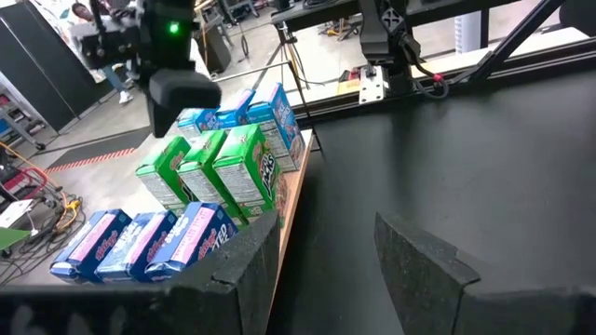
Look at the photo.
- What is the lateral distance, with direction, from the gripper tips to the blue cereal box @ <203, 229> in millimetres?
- left 93 mm
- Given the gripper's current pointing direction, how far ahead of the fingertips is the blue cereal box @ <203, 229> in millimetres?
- approximately 127 mm
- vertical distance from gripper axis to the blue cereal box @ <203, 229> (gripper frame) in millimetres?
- down 79 mm
